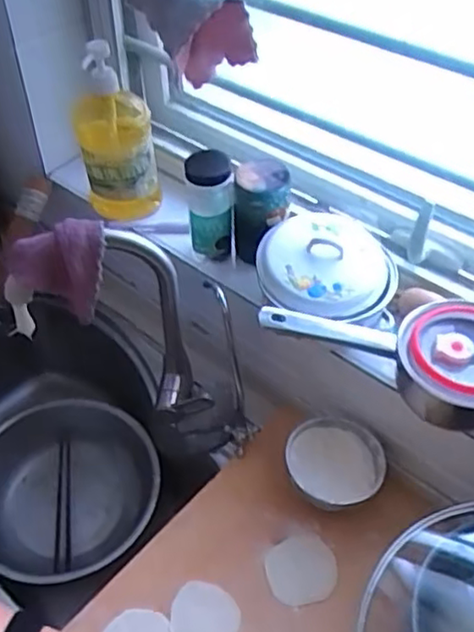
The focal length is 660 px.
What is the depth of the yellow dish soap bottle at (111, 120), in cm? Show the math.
Opposite edges: (100, 39), (125, 221)
Real span ≈ 25.6 cm
Apparent span = sqrt((125 - 100)^2 + (221 - 39)^2) = 184 px
Depth = focal length * real span / apparent span = 660 * 25.6 / 184 = 91.8 cm
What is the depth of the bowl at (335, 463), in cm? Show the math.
Opposite edges: (285, 463), (387, 463)
Real span ≈ 12.7 cm
Apparent span = 387 - 285 = 102 px
Depth = focal length * real span / apparent span = 660 * 12.7 / 102 = 82.2 cm
